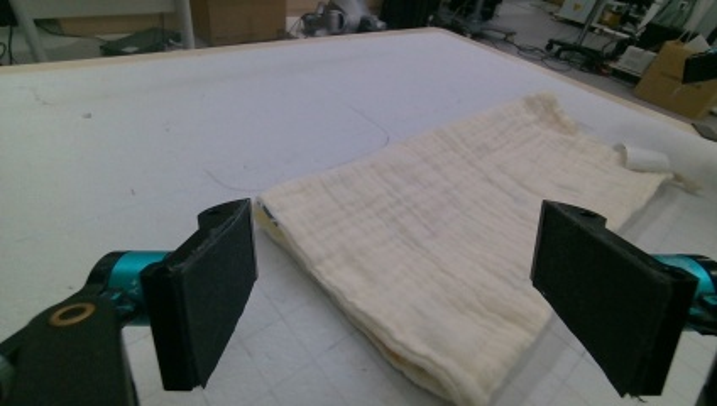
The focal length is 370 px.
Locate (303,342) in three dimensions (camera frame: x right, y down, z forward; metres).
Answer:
(-0.023, 0.058, 0.153)

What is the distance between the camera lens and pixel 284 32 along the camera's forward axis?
8.045 feet

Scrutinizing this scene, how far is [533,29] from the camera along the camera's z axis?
12.383 ft

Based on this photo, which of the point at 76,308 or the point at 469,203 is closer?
the point at 76,308

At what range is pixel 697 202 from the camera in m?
0.291

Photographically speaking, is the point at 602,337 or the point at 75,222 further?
the point at 75,222

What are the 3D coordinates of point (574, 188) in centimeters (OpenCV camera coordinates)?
(16.0, -1.1, 27.2)

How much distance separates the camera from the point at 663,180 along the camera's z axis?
29.2 cm

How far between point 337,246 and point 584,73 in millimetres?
3391

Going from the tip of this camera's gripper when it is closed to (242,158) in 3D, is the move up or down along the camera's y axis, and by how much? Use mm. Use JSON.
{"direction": "up", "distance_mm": 38}

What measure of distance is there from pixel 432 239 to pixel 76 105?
27.5 centimetres

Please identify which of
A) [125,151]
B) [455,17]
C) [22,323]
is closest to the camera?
[22,323]

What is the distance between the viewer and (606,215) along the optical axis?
0.245 metres

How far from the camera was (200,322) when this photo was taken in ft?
0.227

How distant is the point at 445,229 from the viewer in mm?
215

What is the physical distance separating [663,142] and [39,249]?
0.517m

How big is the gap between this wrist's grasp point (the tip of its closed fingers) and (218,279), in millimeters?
54

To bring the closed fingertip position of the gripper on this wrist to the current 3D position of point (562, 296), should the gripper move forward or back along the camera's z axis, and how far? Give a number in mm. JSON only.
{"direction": "back", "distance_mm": 27}

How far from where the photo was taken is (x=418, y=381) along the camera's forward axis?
0.480 feet

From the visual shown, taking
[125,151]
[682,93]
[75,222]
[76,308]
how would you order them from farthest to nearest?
[682,93], [125,151], [75,222], [76,308]

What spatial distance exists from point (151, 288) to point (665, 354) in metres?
0.089

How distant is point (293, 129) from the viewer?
28.8cm

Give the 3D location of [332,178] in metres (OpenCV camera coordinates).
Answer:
(-0.015, -0.014, 0.210)

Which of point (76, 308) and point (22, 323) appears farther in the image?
point (22, 323)

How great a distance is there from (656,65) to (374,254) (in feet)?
10.457

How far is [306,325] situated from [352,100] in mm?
239

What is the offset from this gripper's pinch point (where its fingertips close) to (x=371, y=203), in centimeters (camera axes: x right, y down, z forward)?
(-0.3, -0.7, 9.6)
